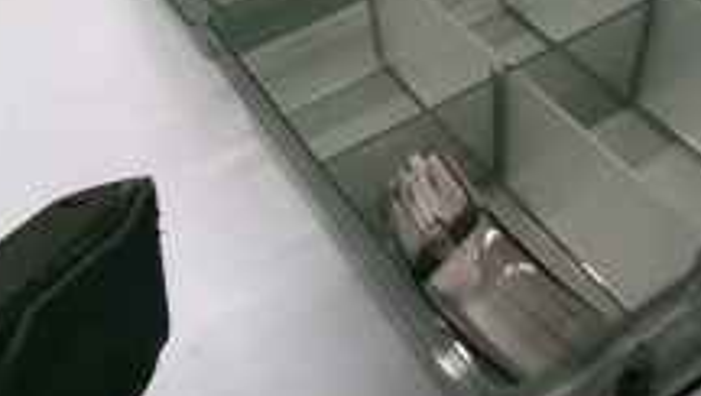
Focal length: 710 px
[INFO] can see the open box: yes
